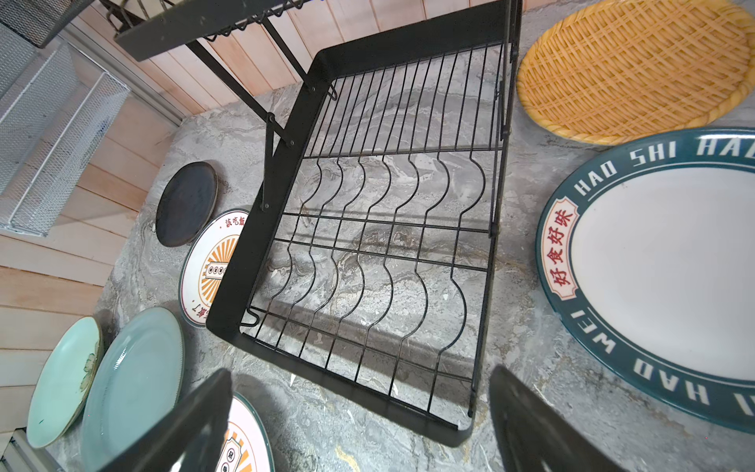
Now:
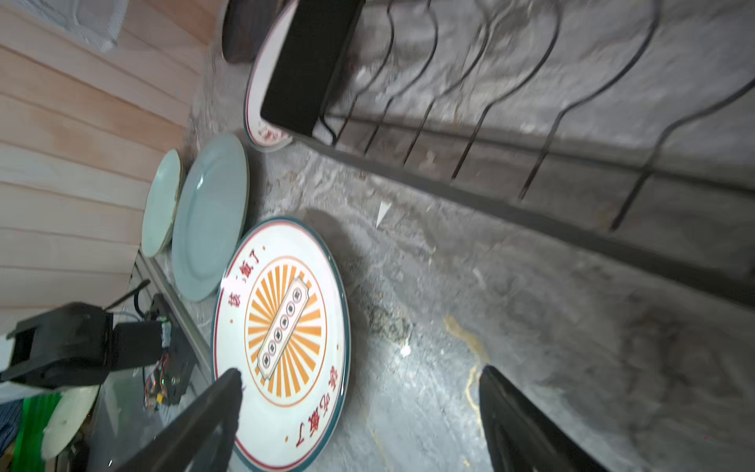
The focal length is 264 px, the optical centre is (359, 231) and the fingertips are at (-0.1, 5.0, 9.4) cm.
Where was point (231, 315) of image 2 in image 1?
out of view
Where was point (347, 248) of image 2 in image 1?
[270, 405]
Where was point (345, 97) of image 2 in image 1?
[265, 288]
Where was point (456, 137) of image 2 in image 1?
[328, 334]
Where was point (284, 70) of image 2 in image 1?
[227, 282]
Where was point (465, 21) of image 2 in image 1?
[330, 255]
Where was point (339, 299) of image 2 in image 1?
[266, 451]
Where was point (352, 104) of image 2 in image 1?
[270, 295]
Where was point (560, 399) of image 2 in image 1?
out of view
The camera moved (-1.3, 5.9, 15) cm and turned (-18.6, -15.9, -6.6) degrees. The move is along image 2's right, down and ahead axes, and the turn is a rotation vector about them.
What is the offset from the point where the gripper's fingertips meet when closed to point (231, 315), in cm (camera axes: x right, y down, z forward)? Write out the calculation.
Same point in image 1: out of view, so can't triangulate
Depth by eye ~ 30.2 cm
Right of the camera ~ -14.6 cm
Down from the camera ~ 9.0 cm
Offset = (right, down, depth) - fingertips = (-14.6, 9.0, 30.2) - (-0.1, 5.0, 9.4) = (-14.5, 4.0, 20.8) cm
Between the fingers? no
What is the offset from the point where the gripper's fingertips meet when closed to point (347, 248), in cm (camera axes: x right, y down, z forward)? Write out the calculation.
Same point in image 1: (270, 405)
Lens distortion: small, but non-square pixels can throw off triangulation
Depth by eye ~ 22.5 cm
Right of the camera = (x - centre x) * depth / focal length = (347 - 359) * 22.5 / 264 = -1.0 cm
Down from the camera = (y - centre y) * depth / focal length = (248 - 231) * 22.5 / 264 = 1.4 cm
Offset = (right, down, depth) - fingertips = (-1.0, 1.4, 22.5) - (-0.1, 5.0, 9.4) = (-0.9, -3.6, 13.1) cm
Between the fingers? no
